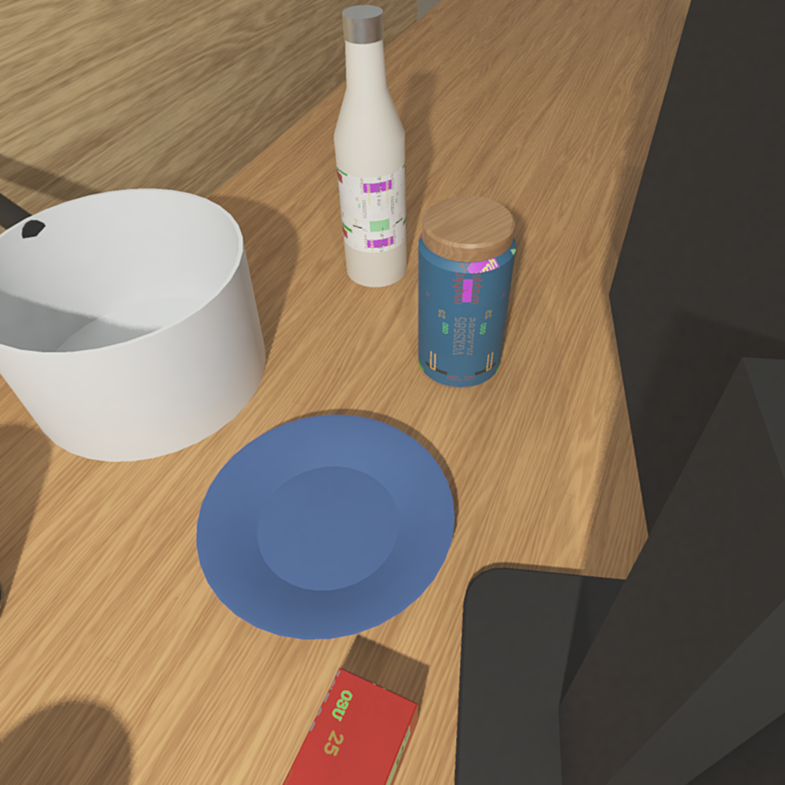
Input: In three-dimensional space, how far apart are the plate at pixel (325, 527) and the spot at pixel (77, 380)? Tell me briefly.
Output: Approximately 0.190 m.
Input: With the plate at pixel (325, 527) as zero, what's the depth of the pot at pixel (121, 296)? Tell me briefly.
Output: 0.158 m behind.
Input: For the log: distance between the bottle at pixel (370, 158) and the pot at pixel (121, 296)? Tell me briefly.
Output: Just about 0.266 m.
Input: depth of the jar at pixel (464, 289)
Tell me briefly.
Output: Approximately 0.448 m.
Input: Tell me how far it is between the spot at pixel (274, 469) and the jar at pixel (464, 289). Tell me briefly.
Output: That's roughly 0.188 m.
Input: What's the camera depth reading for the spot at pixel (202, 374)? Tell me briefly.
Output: I'd estimate 0.460 m.
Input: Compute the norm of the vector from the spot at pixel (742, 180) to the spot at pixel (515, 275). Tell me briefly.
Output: Somewhere around 0.406 m.
